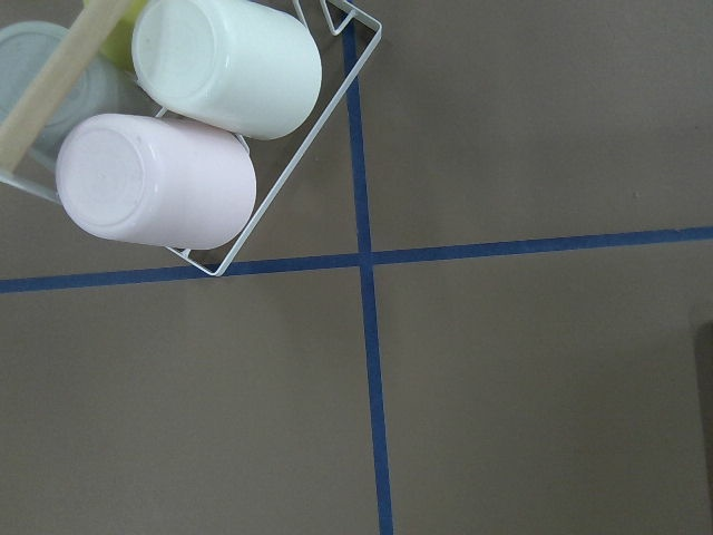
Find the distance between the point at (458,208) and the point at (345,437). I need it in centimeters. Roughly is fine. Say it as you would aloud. nineteen centimetres
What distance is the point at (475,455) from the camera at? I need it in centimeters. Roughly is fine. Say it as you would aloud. thirty-eight centimetres
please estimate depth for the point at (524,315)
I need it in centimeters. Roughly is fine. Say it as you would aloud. thirty-eight centimetres
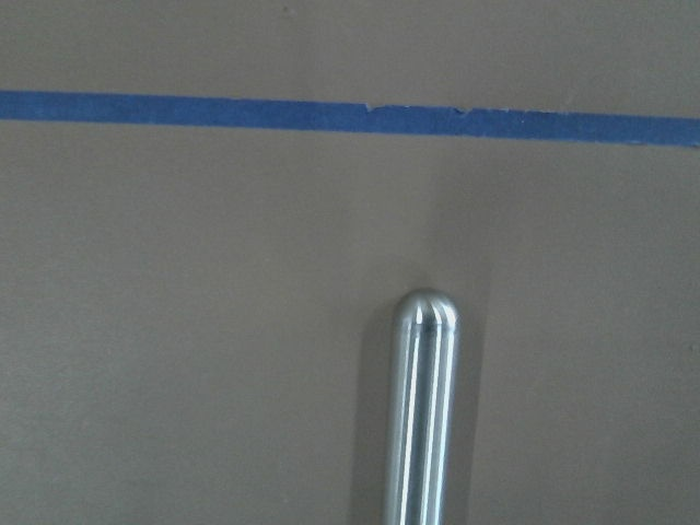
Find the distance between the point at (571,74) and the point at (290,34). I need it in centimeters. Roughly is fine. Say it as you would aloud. ten centimetres
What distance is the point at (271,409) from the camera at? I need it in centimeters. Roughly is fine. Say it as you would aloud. twenty-one centimetres
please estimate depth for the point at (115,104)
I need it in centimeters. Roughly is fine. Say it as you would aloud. seventeen centimetres
